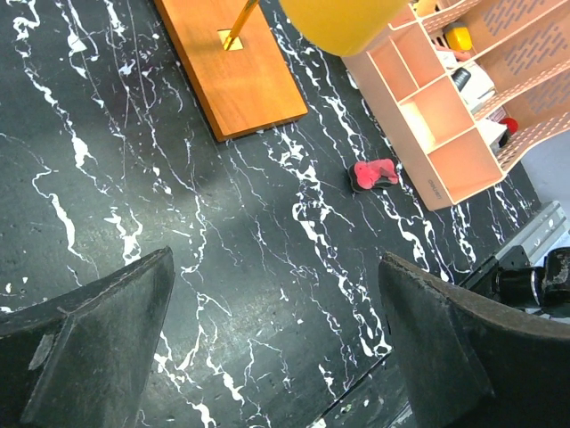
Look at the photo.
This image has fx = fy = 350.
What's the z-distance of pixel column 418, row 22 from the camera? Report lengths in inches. 18.0 inches
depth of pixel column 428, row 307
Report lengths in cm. 9.8 centimeters
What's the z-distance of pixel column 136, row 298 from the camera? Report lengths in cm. 11.1 centimeters
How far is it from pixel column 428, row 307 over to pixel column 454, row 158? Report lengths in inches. 18.6 inches
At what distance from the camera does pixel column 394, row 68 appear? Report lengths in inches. 18.8 inches
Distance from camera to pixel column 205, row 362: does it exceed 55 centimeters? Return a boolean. False
